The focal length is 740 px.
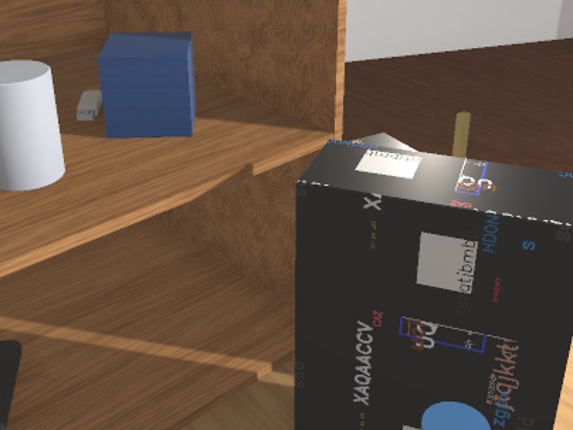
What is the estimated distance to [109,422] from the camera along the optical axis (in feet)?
1.70

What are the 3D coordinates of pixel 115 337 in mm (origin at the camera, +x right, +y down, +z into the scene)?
(-137, 97, 597)

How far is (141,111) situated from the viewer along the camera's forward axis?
1.652ft

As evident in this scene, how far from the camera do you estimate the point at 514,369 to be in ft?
1.35

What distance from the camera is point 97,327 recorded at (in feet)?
1.99

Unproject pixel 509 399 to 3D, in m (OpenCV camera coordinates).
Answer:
(0.126, 0.103, 0.422)

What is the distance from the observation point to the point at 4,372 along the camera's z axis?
0.55 m

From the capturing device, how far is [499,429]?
435 mm

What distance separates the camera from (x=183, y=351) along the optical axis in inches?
22.91

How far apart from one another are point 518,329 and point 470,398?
57 mm

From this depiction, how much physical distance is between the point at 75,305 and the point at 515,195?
1.300ft

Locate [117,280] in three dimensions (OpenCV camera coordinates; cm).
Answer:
(-15.2, 5.8, 66.5)

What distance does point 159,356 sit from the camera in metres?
0.58

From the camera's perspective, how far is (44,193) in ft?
1.45
